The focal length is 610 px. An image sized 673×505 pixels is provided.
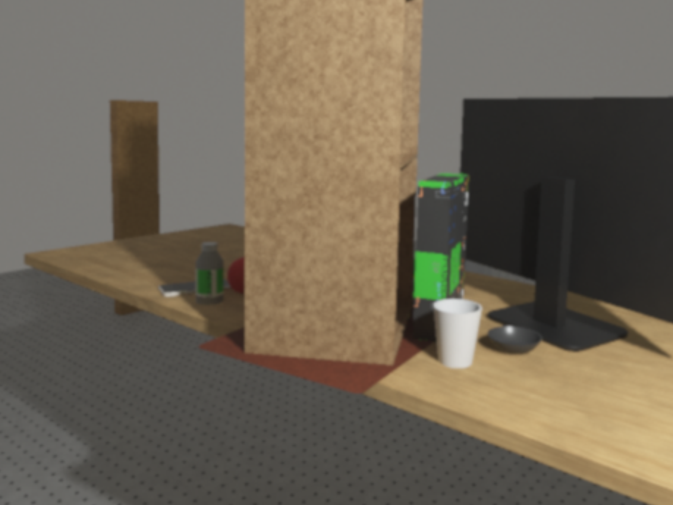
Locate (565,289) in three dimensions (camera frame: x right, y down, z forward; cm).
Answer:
(41.5, 6.8, 108.5)

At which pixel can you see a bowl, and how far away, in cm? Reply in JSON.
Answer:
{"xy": [515, 338], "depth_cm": 104.5}

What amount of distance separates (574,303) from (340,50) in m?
0.754

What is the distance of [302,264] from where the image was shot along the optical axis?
0.959 m

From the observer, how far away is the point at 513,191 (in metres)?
1.176

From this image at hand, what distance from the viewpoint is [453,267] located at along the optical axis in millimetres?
1079

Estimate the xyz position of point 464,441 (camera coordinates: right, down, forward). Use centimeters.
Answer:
(52.8, 76.7, 255.5)

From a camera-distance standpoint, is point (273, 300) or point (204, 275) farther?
point (204, 275)

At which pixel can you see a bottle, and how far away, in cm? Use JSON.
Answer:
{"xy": [210, 275], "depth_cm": 124.2}

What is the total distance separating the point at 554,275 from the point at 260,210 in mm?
537

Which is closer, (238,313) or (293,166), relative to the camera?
(293,166)

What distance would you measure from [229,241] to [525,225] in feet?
3.181

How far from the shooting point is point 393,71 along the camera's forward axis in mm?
863

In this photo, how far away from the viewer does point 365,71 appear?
2.863ft

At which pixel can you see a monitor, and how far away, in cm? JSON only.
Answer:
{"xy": [597, 207], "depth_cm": 101.1}

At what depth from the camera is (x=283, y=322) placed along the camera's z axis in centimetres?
98.6

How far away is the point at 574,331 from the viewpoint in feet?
3.535

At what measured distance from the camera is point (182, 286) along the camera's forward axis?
134.8 centimetres

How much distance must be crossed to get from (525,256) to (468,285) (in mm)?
248
